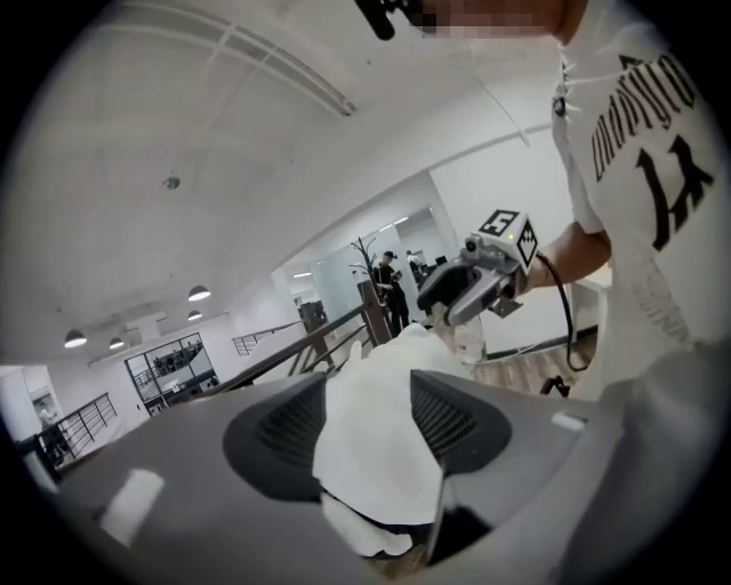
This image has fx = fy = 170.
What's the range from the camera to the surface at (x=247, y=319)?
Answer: Looks like 460.7 centimetres.
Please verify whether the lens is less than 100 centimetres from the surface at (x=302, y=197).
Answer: No
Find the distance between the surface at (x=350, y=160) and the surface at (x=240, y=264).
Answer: ~350.1 centimetres
